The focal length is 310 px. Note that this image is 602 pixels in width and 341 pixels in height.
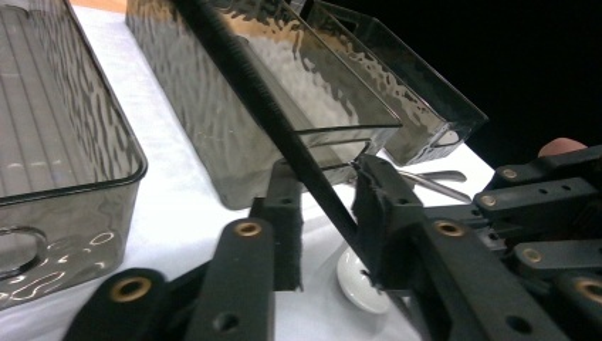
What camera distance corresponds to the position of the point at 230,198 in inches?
8.40

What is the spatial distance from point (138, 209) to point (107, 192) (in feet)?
0.285

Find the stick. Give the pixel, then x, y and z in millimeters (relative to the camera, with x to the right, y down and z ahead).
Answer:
(284, 134), at (-4, -9, 80)

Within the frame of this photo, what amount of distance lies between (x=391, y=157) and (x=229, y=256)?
0.344 meters

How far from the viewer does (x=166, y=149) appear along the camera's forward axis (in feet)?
0.757

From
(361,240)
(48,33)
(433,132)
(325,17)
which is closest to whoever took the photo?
(361,240)

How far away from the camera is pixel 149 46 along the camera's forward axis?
0.913 ft

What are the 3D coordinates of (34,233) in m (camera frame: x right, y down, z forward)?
(-0.090, 0.021, 0.104)

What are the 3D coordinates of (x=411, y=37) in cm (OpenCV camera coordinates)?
(44.3, -53.0, 121.9)

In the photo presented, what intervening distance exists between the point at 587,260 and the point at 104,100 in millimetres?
197

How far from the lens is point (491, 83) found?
101.9cm

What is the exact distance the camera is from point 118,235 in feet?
0.438

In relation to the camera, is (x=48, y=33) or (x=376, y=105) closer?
(x=48, y=33)

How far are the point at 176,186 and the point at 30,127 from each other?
9.3 cm

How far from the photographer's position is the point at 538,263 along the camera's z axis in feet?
0.313

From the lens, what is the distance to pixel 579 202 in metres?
0.121

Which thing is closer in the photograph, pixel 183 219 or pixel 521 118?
pixel 183 219

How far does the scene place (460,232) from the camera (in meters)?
0.068
